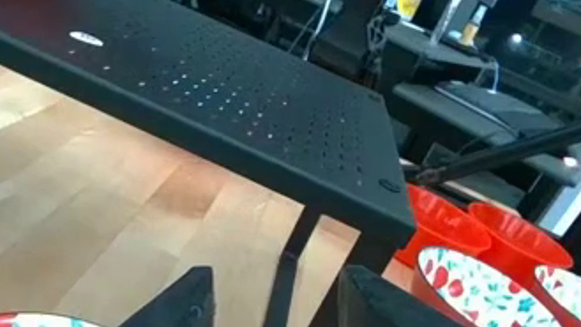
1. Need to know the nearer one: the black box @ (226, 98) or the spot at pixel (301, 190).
spot at pixel (301, 190)
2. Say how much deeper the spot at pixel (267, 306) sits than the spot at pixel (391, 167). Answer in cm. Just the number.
12.4
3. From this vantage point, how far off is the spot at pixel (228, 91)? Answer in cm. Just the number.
27.8
